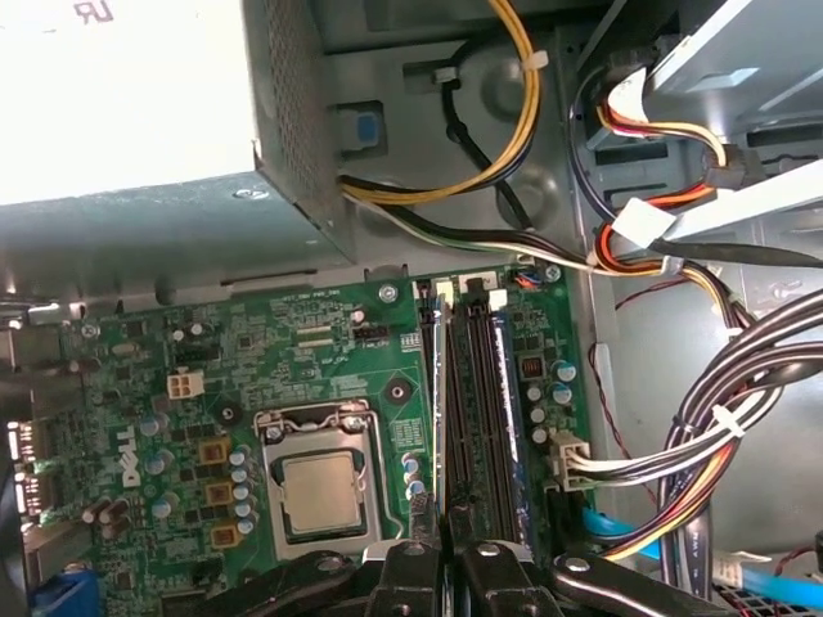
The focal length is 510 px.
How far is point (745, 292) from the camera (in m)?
0.194
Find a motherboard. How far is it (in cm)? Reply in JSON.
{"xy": [247, 433], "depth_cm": 22.4}
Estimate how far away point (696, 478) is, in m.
0.174
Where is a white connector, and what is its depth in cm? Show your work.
Location: (184, 386)
Edges: (168, 388), (203, 382)
Span in the image = √((203 - 168)² + (388 - 382)²) = 36 px
True span ≈ 1.4 cm
Depth = focal length × true span / span in the image = 510 × 1.4 / 36 = 19.8 cm
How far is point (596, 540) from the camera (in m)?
0.193
